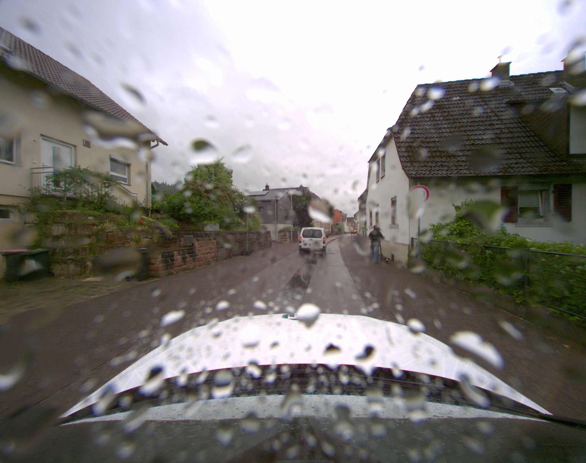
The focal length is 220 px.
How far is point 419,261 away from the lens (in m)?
7.32

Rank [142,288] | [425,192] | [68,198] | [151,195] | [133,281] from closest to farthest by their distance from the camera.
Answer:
[142,288] < [133,281] < [425,192] < [68,198] < [151,195]

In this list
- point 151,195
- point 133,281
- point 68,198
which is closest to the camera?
point 133,281

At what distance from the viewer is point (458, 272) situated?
5.33 meters

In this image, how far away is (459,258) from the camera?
5355 millimetres

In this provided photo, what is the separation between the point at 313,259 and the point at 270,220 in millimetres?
14124

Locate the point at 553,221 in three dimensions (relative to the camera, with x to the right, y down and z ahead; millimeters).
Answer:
(8800, -305, 7519)

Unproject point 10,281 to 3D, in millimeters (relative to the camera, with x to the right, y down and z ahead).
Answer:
(-8587, 1527, 6580)

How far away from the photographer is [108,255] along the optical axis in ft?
24.7

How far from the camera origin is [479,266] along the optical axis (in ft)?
15.4

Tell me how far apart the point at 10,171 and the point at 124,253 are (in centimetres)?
402

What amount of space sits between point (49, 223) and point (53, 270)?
63.8 inches

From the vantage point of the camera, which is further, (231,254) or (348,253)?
(348,253)

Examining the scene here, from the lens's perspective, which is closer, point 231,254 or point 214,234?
point 214,234

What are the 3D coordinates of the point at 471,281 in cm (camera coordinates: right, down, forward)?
(387, 112, 488)

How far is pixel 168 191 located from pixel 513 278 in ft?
50.3

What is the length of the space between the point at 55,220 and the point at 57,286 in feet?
8.45

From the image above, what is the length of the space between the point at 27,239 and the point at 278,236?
67.4 ft

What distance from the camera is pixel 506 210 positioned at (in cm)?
771

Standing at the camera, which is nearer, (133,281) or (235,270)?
(133,281)

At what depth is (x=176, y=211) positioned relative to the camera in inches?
486

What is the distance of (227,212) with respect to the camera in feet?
42.7

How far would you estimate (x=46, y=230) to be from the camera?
282 inches
